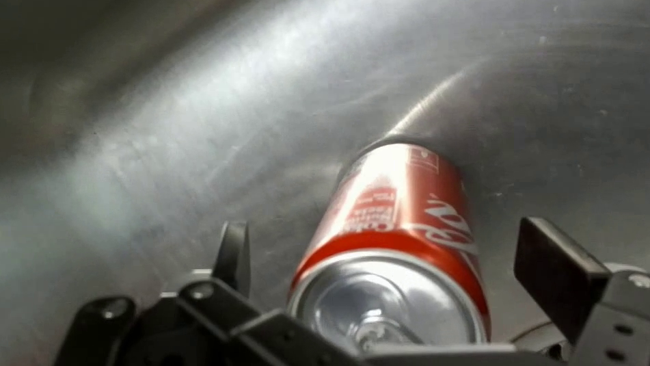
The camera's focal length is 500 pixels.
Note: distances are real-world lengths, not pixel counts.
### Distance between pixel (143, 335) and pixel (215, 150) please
146mm

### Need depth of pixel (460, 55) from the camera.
207mm

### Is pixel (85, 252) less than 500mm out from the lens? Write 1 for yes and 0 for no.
1

